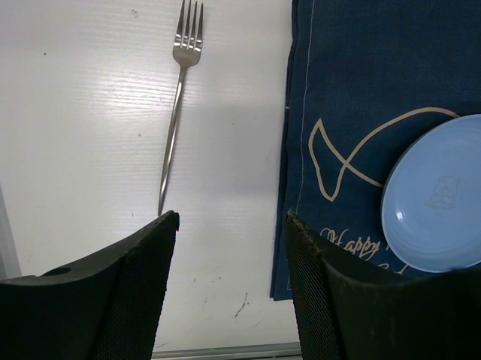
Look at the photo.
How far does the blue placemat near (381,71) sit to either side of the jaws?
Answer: 15.5 cm right
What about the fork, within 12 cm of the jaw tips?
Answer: No
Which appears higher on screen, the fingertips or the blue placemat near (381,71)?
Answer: The blue placemat near (381,71)
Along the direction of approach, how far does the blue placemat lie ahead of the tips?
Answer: 21.0 cm
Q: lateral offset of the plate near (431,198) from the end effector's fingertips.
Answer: 24.4 cm right
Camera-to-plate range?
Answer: 36.6 cm
